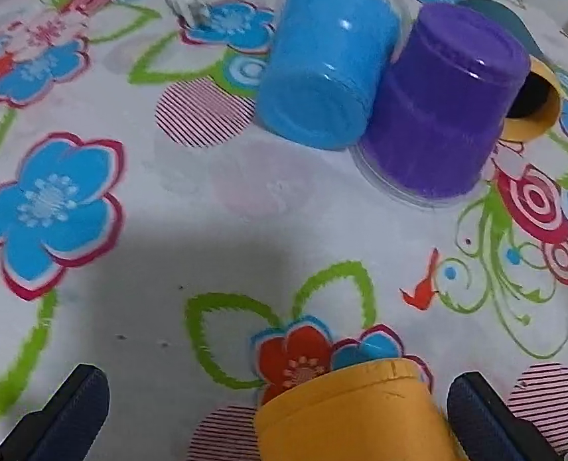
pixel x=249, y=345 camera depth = 147 mm
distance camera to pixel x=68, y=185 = 178 mm
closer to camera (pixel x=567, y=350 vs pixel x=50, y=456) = Pixel x=50, y=456
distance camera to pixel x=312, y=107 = 177 mm
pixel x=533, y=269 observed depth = 177 mm
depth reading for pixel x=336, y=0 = 172 mm
